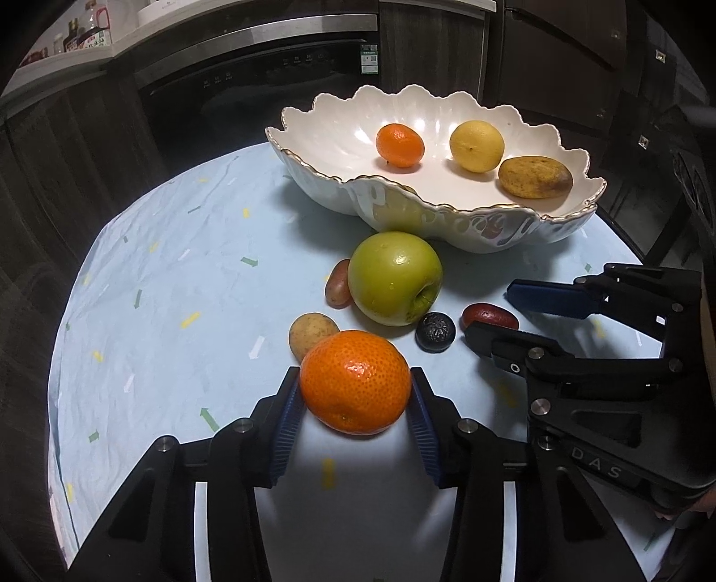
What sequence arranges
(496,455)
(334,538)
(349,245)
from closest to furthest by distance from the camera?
(496,455)
(334,538)
(349,245)

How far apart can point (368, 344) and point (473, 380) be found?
6.6cm

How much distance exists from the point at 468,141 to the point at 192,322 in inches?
10.37

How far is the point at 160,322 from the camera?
15.5 cm

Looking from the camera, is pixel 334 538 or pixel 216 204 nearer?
pixel 334 538

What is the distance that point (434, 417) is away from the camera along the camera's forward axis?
0.272ft

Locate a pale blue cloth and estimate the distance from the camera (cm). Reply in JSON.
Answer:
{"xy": [170, 278], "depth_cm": 17.9}

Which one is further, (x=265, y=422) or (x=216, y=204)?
(x=216, y=204)

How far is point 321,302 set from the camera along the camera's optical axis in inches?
6.37

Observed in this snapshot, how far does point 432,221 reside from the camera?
12.7 cm

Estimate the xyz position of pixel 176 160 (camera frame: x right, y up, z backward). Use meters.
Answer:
(-0.466, 0.372, -0.533)

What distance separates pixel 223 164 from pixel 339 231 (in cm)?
22.1

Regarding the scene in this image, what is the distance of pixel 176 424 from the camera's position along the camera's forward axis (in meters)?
0.12

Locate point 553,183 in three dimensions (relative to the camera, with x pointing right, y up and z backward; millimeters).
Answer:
(160, 97, -163)

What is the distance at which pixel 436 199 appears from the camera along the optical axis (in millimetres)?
207

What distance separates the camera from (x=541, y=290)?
0.424 ft

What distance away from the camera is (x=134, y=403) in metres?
0.12

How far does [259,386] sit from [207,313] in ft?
0.21
